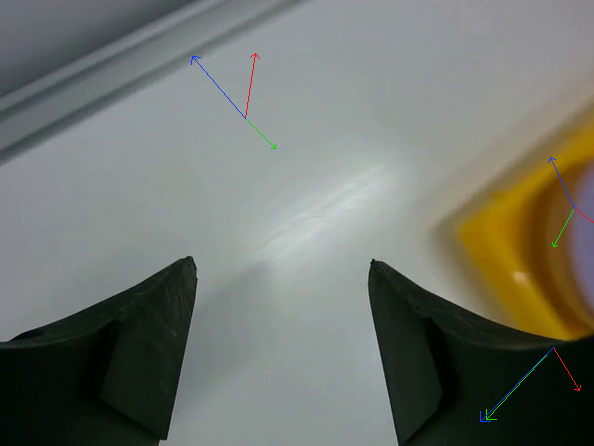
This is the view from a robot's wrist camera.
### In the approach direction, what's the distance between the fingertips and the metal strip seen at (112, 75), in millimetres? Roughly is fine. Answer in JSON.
{"answer_mm": 223}

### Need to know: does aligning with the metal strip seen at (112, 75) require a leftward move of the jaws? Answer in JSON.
{"answer": true}

